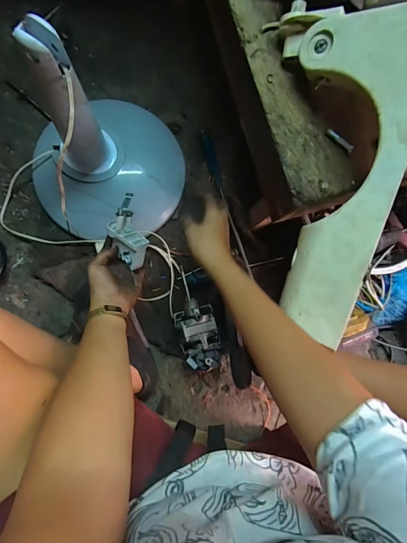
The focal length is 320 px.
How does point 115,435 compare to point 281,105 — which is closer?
point 115,435

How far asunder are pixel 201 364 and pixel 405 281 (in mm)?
465

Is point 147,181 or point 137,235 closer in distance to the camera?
point 137,235

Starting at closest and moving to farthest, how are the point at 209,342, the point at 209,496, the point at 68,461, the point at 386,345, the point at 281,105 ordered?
the point at 68,461, the point at 209,496, the point at 281,105, the point at 209,342, the point at 386,345

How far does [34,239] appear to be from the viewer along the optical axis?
631 mm

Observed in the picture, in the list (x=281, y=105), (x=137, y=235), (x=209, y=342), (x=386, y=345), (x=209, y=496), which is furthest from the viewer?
(x=386, y=345)

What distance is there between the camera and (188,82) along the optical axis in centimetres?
70.8

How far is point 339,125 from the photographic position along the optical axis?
0.389 m

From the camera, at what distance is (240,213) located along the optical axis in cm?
62.7

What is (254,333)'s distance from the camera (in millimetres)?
358

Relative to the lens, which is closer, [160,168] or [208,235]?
[208,235]

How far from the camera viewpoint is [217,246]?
0.422 metres

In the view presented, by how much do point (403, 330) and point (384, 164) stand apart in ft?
1.798

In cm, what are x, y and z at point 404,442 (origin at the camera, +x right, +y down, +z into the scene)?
(15.8, 13.5, 25.0)

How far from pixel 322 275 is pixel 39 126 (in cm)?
63.4

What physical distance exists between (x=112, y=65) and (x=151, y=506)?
2.619ft

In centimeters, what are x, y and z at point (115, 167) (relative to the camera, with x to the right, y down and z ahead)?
(-16.8, -19.9, 60.9)

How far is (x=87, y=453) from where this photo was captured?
0.263m

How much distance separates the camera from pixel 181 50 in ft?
2.314

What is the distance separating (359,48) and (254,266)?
0.422m

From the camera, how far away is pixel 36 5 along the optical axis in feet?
2.196

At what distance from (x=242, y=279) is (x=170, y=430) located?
218 millimetres

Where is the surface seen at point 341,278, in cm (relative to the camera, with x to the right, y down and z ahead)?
(15.0, 0.8, 34.4)
